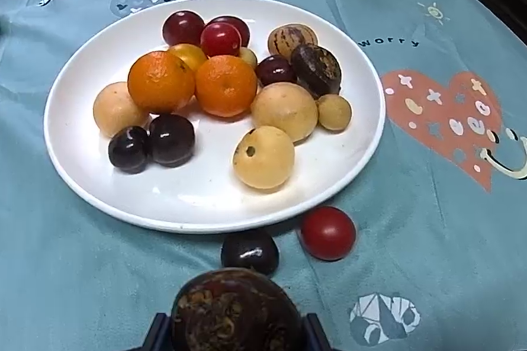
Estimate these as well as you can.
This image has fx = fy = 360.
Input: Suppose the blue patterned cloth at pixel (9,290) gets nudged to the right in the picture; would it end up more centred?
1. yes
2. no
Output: 1
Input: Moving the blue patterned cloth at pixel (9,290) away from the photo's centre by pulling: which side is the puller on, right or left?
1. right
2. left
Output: 2
